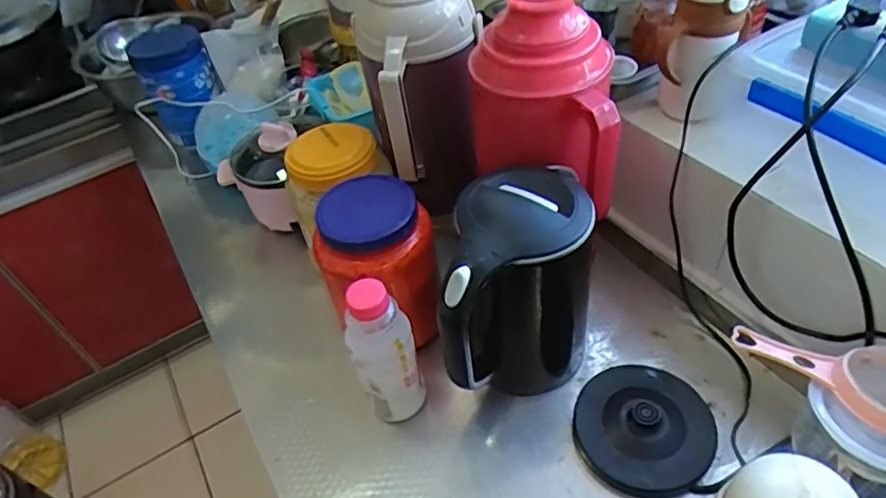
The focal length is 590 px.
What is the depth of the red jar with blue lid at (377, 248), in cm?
69.7
